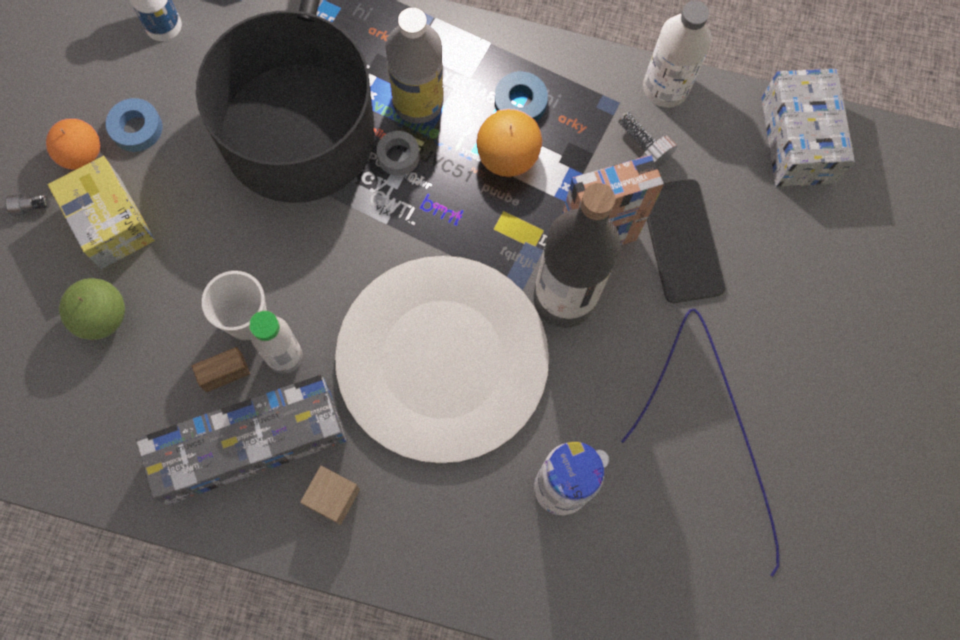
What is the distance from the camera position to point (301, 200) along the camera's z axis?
1230mm

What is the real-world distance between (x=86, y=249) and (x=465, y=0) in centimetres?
136.3

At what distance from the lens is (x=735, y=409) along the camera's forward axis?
1.172 meters

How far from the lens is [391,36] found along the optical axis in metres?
1.151

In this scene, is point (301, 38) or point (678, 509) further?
point (301, 38)

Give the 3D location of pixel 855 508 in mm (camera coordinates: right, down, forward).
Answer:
(430, 216, 1146)

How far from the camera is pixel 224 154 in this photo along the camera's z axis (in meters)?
1.170

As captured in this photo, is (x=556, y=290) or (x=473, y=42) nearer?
(x=556, y=290)

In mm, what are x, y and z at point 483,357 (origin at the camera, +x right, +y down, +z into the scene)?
(4, 44, 1182)

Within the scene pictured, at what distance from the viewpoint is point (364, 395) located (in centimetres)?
115.7

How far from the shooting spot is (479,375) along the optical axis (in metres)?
1.176

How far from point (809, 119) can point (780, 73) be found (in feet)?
0.227

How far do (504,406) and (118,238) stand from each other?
19.27 inches

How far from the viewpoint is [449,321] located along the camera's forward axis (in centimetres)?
119.4

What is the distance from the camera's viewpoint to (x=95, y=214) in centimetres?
116.1

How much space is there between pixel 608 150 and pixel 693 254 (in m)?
0.173

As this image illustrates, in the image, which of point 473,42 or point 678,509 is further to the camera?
point 473,42
